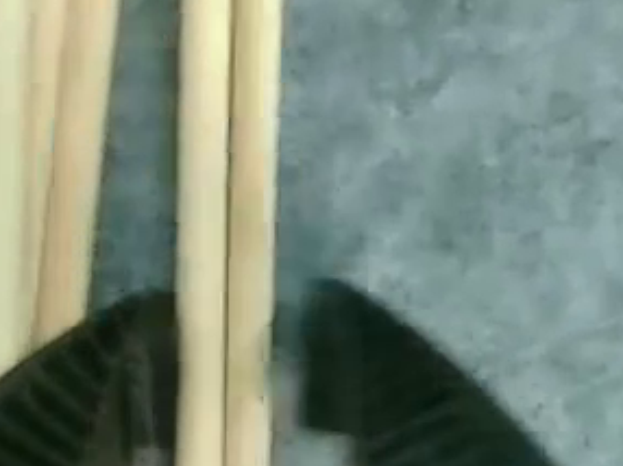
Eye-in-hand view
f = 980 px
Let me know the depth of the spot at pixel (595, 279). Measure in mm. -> The depth is 131 mm.
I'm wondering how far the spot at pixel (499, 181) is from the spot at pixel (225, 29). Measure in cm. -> Estimated: 4.0 cm.
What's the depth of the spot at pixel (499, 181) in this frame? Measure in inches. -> Depth: 4.9 in.
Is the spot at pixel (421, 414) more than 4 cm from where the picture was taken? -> yes
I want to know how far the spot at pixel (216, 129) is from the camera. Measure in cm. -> It's about 11.5 cm away.
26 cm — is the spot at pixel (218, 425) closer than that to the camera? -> yes
